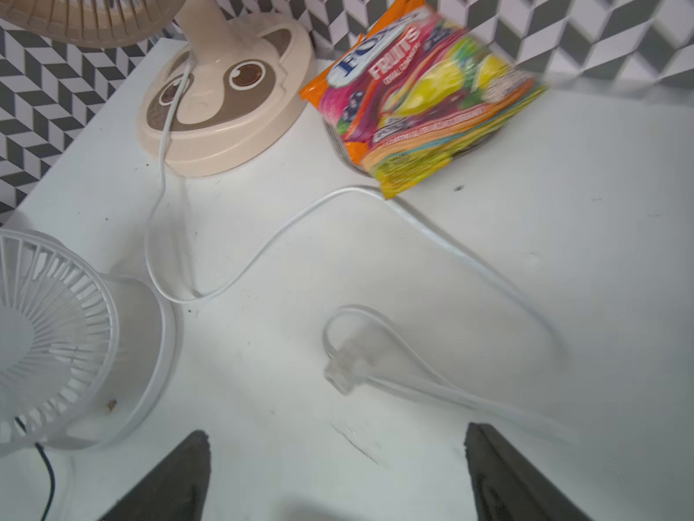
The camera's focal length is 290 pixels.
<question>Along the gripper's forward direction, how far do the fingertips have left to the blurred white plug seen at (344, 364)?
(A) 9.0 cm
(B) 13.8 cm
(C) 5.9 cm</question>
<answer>(A)</answer>
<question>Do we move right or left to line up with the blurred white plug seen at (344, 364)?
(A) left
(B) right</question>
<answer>(B)</answer>
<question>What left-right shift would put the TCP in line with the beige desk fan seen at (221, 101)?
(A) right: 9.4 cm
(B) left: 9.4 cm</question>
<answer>(B)</answer>
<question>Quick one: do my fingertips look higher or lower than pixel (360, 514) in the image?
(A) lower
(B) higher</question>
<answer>(B)</answer>
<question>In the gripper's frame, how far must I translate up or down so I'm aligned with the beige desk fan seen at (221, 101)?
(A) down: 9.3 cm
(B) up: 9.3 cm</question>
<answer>(B)</answer>
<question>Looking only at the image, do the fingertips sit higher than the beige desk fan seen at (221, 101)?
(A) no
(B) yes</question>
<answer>(A)</answer>
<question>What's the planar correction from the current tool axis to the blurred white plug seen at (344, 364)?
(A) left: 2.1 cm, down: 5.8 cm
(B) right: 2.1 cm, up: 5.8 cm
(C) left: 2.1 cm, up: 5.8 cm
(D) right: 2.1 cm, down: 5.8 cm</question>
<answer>(D)</answer>
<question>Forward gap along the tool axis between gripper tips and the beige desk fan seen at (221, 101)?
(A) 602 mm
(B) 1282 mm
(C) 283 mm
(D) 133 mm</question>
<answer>(C)</answer>
